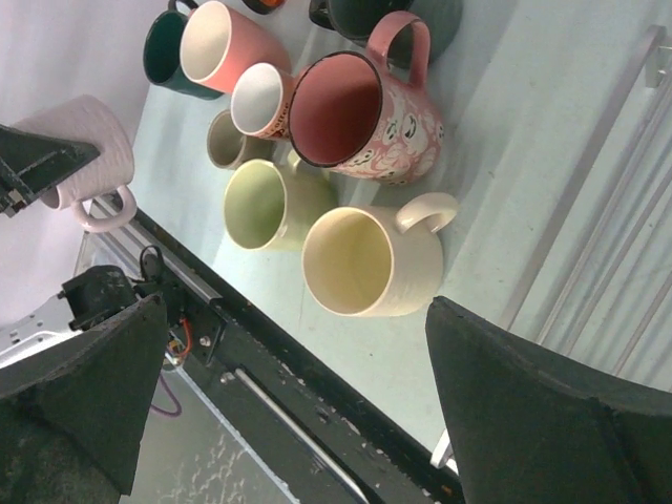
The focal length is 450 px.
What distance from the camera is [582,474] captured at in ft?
0.230

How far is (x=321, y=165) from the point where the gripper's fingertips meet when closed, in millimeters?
212

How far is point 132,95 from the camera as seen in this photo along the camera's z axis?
74.8 centimetres

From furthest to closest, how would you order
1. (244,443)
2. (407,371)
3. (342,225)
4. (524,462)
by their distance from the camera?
(244,443) > (407,371) > (342,225) > (524,462)

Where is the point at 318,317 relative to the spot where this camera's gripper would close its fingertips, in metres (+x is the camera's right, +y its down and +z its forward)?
(-0.006, 0.054, 0.342)

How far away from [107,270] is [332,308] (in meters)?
0.315

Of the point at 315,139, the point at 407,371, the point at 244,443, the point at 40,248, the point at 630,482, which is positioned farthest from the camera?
the point at 40,248

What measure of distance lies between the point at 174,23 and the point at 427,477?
0.570m

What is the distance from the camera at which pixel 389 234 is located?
34.9 cm

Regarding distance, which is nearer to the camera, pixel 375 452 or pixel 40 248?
pixel 375 452

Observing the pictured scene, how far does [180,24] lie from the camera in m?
0.532

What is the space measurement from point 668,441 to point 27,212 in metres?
0.861

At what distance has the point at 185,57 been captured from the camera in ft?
1.552

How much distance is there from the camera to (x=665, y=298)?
0.324 metres

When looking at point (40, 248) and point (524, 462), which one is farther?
point (40, 248)

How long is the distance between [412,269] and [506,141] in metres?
0.133

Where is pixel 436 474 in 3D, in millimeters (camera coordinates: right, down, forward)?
(91, 204, 421)

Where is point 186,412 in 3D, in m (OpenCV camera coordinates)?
(-0.210, 0.225, 0.619)

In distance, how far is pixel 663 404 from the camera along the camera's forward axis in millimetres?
65

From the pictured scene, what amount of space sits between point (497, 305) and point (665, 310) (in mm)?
110

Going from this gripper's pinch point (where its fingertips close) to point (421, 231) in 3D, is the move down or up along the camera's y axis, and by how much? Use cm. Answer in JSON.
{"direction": "up", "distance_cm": 3.4}

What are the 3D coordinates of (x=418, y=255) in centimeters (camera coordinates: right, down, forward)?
(6.5, 0.3, 37.1)

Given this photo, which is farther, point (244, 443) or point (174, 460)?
point (174, 460)

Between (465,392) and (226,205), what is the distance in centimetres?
37.1

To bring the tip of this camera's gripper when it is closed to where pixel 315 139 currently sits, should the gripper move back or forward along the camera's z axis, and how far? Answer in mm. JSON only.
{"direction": "forward", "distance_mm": 224}

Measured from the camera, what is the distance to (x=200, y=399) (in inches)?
23.64

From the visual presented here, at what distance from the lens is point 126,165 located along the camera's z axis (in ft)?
1.459
